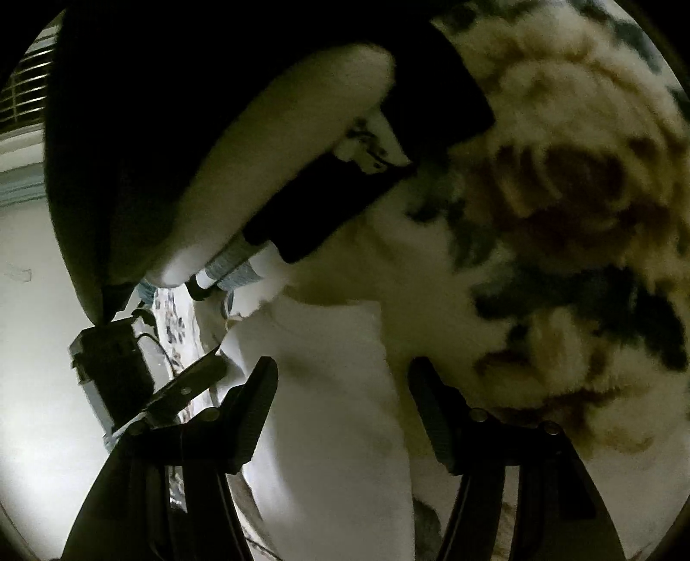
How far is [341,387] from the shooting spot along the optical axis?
0.14m

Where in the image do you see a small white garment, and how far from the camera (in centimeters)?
(328,389), 14.3 centimeters

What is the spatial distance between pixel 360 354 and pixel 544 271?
0.306 ft

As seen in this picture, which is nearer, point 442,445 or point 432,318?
point 442,445

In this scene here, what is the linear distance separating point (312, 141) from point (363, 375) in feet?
0.36

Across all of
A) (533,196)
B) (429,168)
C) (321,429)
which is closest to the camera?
(533,196)

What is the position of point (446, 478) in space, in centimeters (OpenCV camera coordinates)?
(5.3, 9.6, 10.3)

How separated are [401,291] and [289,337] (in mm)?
72

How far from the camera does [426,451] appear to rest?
4.46 inches

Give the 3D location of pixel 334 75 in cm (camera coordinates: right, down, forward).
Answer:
(-0.2, -5.3, 4.9)

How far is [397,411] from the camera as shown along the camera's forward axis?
0.12 m

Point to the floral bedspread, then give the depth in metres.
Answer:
[561, 242], 0.069 metres

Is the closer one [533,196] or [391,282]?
[533,196]

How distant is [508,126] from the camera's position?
7.3 cm

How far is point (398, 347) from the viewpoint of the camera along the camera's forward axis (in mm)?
123

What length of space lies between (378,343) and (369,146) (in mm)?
89

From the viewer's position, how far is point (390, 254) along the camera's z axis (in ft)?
0.40

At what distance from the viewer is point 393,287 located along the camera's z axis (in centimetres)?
12.3

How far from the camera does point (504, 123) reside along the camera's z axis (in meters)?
0.07
